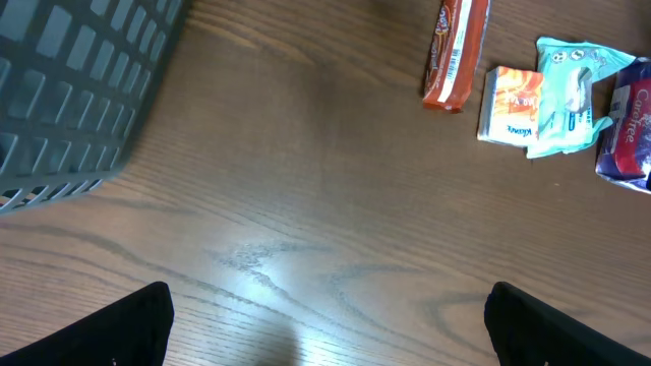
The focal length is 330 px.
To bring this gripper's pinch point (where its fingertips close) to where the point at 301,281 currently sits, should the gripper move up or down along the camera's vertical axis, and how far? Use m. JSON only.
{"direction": "down", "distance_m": 0.068}

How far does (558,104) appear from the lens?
324 millimetres

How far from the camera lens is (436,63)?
1.084 ft

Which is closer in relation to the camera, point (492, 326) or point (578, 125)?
point (492, 326)

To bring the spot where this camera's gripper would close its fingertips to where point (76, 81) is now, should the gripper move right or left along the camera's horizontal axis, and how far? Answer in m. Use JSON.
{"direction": "left", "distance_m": 0.157}

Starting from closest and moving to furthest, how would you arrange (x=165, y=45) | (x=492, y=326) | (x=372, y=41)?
(x=492, y=326) < (x=165, y=45) < (x=372, y=41)

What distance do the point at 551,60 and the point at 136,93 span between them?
40.1 centimetres

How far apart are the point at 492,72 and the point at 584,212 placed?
19.3cm

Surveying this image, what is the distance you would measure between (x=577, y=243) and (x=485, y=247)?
11.0cm

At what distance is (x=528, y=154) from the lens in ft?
1.158

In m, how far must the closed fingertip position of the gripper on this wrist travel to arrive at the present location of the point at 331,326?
0.278

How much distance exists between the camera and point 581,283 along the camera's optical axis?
371 mm

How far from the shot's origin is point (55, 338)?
0.204ft

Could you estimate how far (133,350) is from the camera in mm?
81

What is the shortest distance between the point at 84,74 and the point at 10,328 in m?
0.284

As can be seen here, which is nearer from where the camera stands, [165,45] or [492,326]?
[492,326]

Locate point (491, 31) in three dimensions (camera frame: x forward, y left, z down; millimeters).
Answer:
(362, -181, -169)

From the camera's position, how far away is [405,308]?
0.354 m

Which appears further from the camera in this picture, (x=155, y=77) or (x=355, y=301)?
(x=355, y=301)

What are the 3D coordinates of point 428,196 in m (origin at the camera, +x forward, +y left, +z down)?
(0.355, -0.108, 0.014)

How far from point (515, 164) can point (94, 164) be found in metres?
0.410

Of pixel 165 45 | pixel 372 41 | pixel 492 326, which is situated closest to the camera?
pixel 492 326

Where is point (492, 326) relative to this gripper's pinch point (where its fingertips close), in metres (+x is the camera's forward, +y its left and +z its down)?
(-0.004, -0.047, 0.006)

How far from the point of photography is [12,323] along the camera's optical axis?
1.050 feet

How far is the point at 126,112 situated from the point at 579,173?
0.471m

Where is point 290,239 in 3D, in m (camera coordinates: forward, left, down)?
(0.343, 0.040, 0.058)

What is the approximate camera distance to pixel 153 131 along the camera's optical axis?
0.330 m
